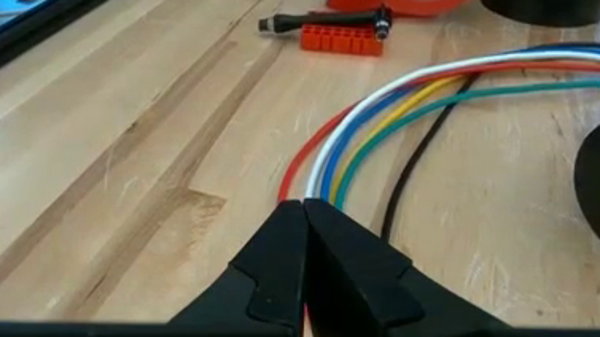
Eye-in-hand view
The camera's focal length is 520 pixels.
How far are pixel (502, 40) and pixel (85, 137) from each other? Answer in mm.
334
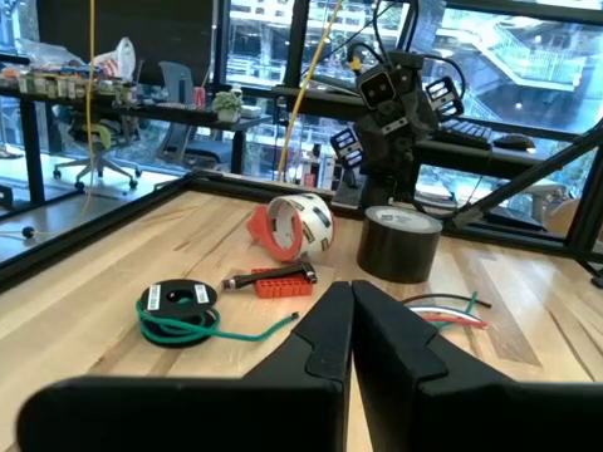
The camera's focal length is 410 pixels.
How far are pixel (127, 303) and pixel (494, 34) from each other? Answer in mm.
3481
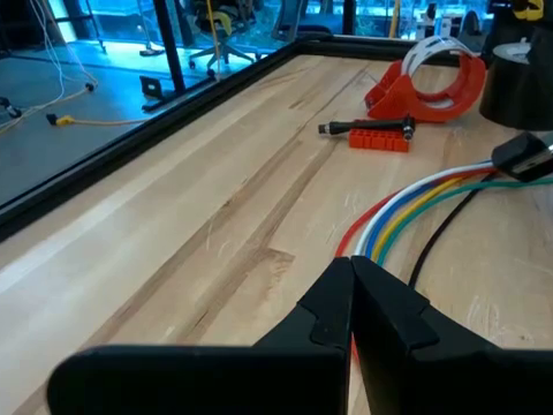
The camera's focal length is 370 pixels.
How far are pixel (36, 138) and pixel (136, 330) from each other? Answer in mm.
2730
